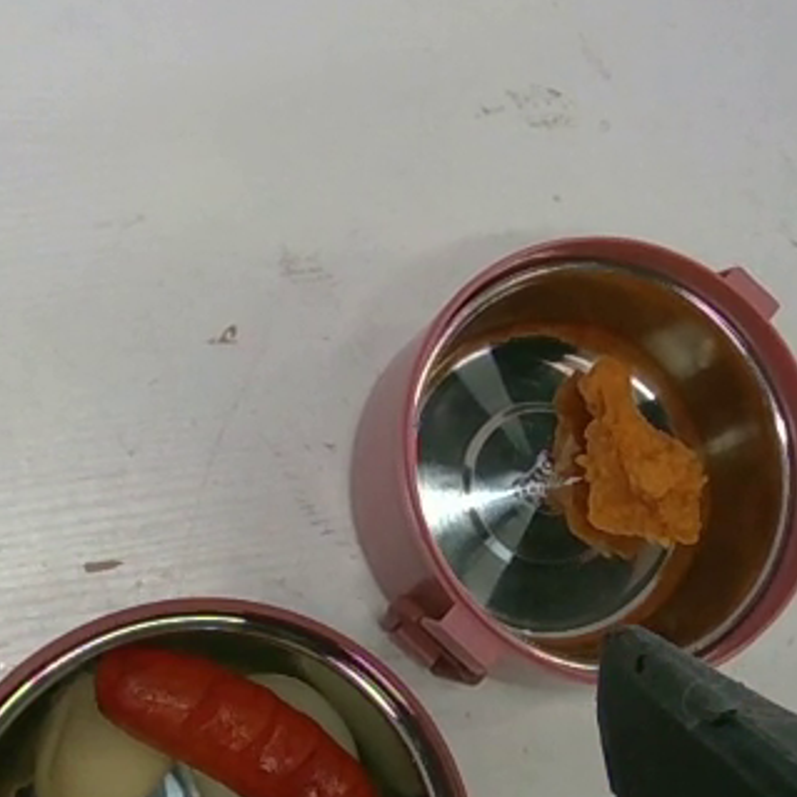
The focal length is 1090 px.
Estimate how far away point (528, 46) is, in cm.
42.8
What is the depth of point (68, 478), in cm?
37.1
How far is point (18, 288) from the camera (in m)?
0.376
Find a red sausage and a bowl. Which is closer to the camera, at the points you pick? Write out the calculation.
Red sausage: pixel (181, 703), depth ≈ 28.5 cm
Bowl: pixel (578, 303), depth ≈ 37.6 cm
Depths: 28.5 < 37.6
Closer to the camera: red sausage
